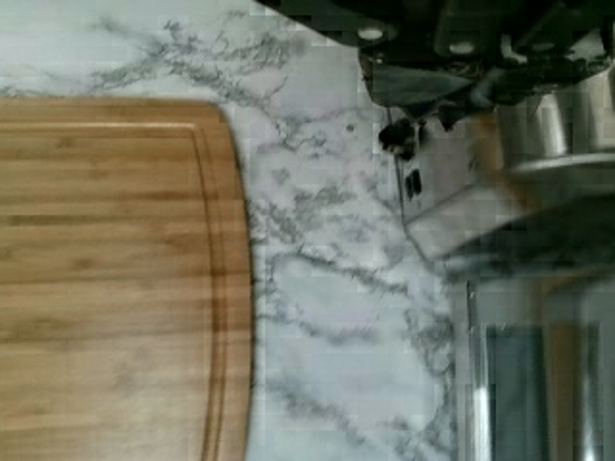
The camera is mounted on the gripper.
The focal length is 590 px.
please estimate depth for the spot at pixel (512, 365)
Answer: Estimated at 37.6 centimeters.
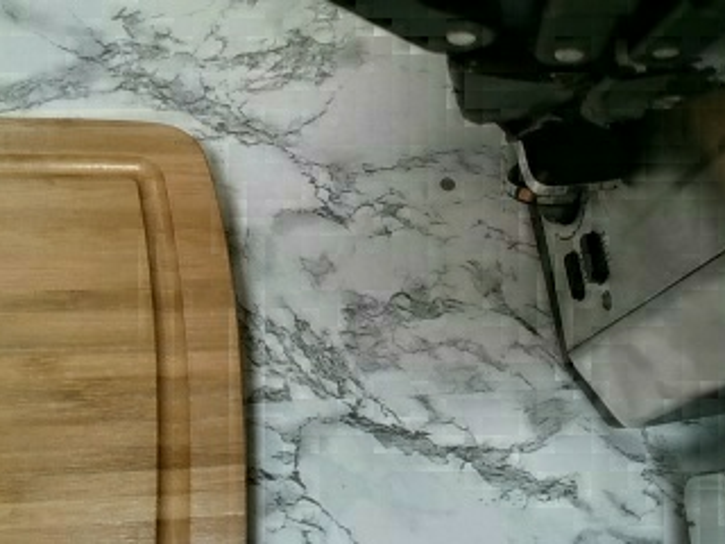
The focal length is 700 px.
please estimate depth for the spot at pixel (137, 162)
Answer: Estimated at 25.6 centimeters.
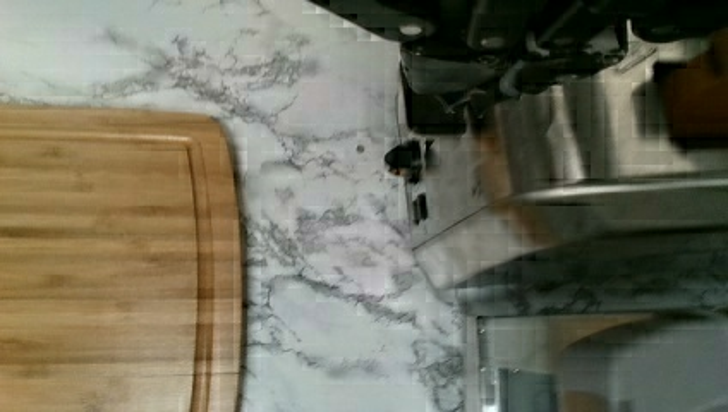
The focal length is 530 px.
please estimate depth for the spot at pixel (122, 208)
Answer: Estimated at 33.0 centimeters.
